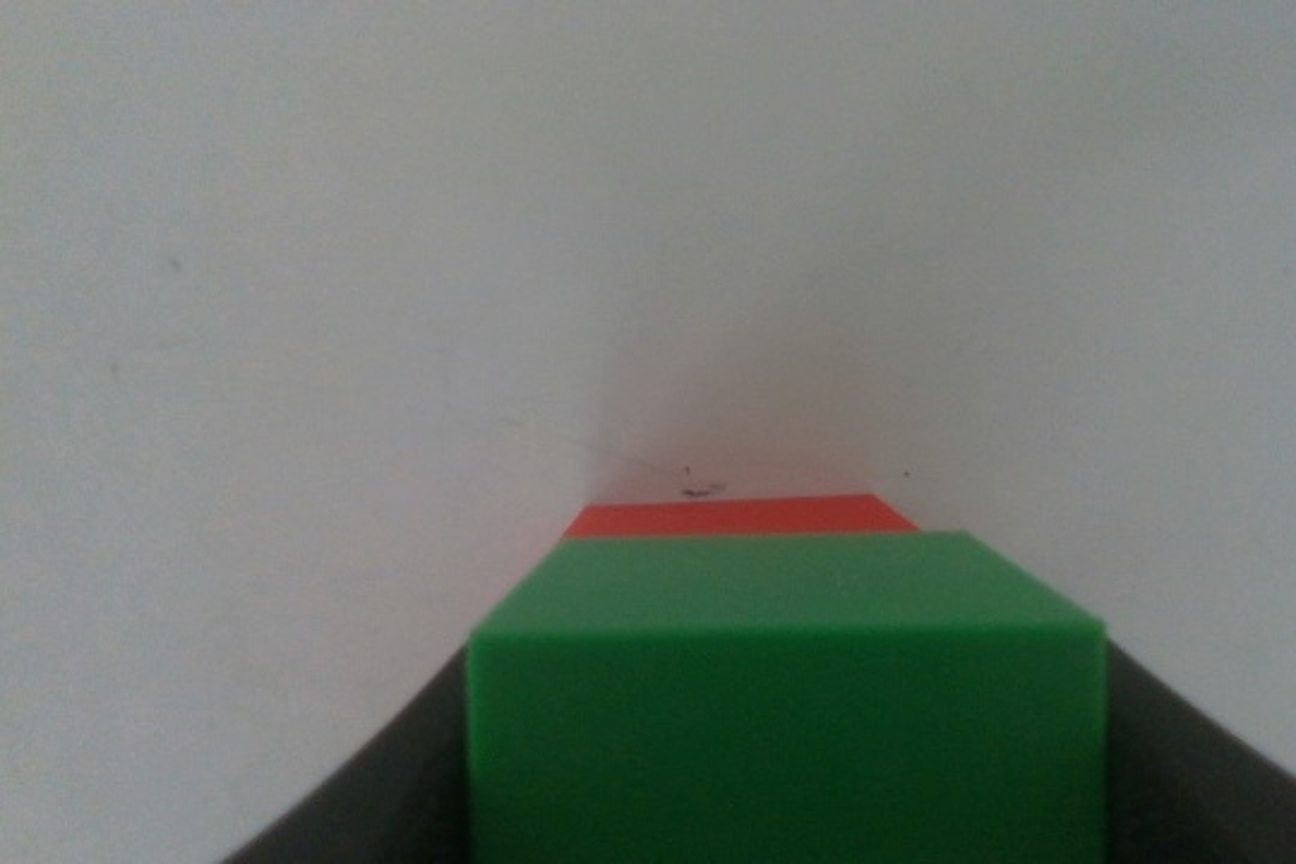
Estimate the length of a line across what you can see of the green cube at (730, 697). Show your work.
Physical span ≈ 5.4 cm
Edge pixels: (468, 699), (1104, 696)
Apparent span = √((1104 - 468)² + (699 - 696)²) = 636 px
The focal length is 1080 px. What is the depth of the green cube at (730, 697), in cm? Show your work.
Distance from the camera = focal length · physical span / apparent span = 1080 · 5.4 / 636 = 9.2 cm
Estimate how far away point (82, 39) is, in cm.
16.5
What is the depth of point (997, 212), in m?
0.175
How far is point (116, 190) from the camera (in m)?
0.166
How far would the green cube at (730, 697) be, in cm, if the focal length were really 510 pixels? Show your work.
Distance from the camera = focal length · physical span / apparent span = 510 · 5.4 / 636 = 4.3 cm
